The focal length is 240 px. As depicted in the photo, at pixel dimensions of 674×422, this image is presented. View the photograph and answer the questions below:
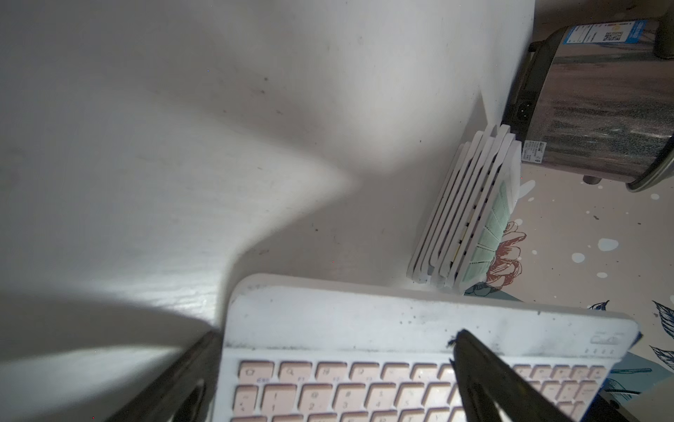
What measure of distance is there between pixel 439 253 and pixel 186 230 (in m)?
0.22

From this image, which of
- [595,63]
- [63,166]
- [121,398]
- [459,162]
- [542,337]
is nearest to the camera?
[63,166]

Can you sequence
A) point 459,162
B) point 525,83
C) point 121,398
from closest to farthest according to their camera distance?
1. point 121,398
2. point 459,162
3. point 525,83

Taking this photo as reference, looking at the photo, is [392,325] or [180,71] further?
[392,325]

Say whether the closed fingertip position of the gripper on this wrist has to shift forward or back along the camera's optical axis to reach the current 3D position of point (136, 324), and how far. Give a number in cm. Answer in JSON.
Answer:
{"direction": "back", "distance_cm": 2.3}

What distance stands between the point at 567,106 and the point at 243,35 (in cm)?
41.4

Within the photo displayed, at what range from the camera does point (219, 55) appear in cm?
6.7

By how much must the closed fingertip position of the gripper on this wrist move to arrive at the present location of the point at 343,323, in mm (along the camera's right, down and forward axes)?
(3, -6, 0)

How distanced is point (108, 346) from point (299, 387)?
0.223ft

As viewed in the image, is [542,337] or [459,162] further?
[459,162]

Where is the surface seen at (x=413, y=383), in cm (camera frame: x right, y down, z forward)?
(3.8, 8.2, 11.7)

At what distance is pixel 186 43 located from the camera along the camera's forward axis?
2.38 inches

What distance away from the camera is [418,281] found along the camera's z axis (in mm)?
246

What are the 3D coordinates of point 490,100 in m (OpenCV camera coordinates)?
(0.190, -0.122, 0.289)

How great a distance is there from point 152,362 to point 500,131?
0.28 metres

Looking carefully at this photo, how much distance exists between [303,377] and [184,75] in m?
0.11

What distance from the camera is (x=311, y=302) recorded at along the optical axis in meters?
0.09

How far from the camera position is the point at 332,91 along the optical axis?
0.10 m

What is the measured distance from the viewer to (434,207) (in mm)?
246

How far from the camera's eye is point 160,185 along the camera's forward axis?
6.6cm

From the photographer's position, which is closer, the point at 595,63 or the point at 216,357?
the point at 216,357

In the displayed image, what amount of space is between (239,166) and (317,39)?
52 millimetres

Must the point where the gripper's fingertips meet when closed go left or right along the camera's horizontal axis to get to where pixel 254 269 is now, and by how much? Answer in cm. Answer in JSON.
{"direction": "left", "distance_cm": 3.4}

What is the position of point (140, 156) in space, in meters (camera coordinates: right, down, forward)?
(-0.050, -0.012, 0.061)

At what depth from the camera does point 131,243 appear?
6.5 cm

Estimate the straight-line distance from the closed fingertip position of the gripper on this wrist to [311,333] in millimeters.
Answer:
11

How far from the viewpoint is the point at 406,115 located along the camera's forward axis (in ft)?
0.49
